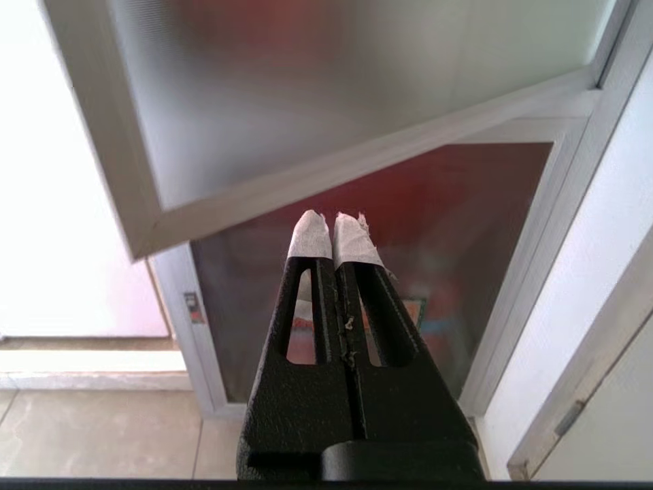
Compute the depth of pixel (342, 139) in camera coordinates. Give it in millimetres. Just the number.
398

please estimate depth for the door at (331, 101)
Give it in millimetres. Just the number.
358

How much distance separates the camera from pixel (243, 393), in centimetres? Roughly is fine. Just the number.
102

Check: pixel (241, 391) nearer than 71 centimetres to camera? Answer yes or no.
no

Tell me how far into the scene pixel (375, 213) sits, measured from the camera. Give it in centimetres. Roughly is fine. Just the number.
71

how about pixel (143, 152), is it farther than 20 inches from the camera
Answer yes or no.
no

